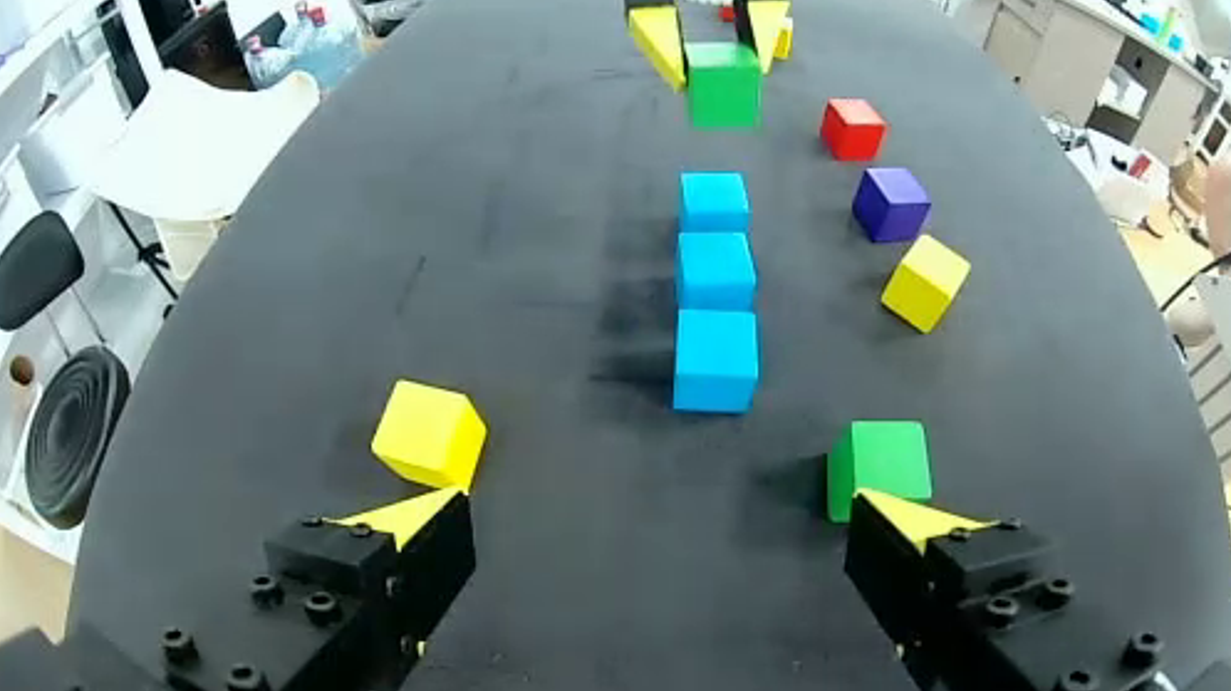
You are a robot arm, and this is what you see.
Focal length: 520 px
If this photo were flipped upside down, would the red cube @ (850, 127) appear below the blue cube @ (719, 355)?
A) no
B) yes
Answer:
B) yes
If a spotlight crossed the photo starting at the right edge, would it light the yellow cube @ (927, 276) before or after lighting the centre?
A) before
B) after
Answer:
A) before
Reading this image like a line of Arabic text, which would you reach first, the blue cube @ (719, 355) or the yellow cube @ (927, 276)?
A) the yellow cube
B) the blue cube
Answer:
A) the yellow cube
